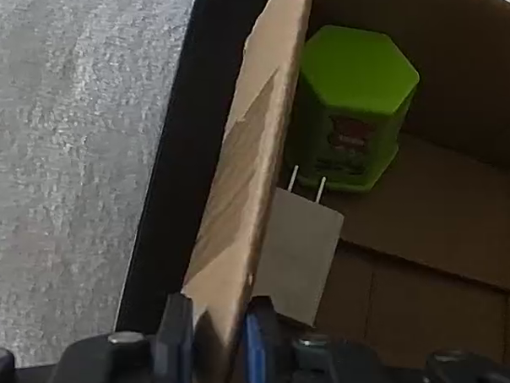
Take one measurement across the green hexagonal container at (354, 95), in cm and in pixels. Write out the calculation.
Real size ≈ 6.6 cm
Edges: (339, 190), (366, 30)
Apparent size = sqrt((366 - 339)^2 + (190 - 30)^2) = 162 px
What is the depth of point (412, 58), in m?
0.26
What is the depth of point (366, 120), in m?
0.23
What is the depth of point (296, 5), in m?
0.19
